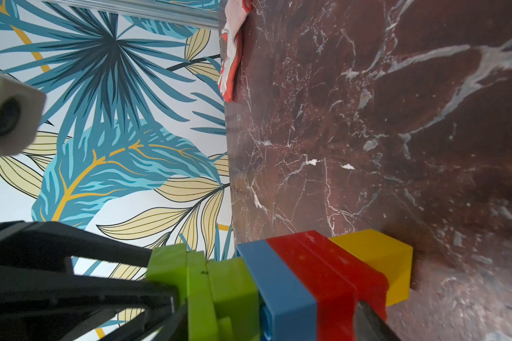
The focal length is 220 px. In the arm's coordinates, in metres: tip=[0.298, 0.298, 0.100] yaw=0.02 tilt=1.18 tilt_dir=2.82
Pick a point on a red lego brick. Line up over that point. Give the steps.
Red lego brick: at (334, 295)
Going straight down, the gripper lands at: (393, 275)
Error right in the image ≈ 0.011 m, ignoring height (the point only appears left of the landing spot because of the viewpoint)
Error up in the image ≈ 0.008 m, ignoring height (the point only appears below the landing spot because of the viewpoint)
Image right, in the arm's axes = (cos(yaw), sin(yaw)) = (cos(0.02), sin(0.02)) = (1.000, 0.020)
Image up, in the arm's axes = (-sin(yaw), cos(yaw)) = (-0.020, 1.000)
Move = error right × image right + error up × image up = 0.011 × (1.000, 0.020) + 0.008 × (-0.020, 1.000) = (0.011, 0.008) m
Goal = tip + move = (0.298, 0.298) + (0.011, 0.008) = (0.309, 0.306) m
Distance to move = √(0.011² + 0.008²) = 0.014 m
Already lined up (within 0.02 m)? 0.014 < 0.02, so yes
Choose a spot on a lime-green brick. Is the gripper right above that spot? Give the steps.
Lime-green brick: at (233, 287)
Going straight down, the gripper lands at: (393, 275)
Error right in the image ≈ -0.011 m
Error up in the image ≈ 0.008 m, ignoring height (the point only appears below the landing spot because of the viewpoint)
Image right, in the arm's axes = (cos(yaw), sin(yaw)) = (cos(0.02), sin(0.02)) = (1.000, 0.020)
Image up, in the arm's axes = (-sin(yaw), cos(yaw)) = (-0.020, 1.000)
Move = error right × image right + error up × image up = -0.011 × (1.000, 0.020) + 0.008 × (-0.020, 1.000) = (-0.011, 0.008) m
Goal = tip + move = (0.298, 0.298) + (-0.011, 0.008) = (0.287, 0.306) m
Distance to move = √((-0.011)² + 0.008²) = 0.014 m
Lined up (within 0.02 m)? 0.014 < 0.02, so yes
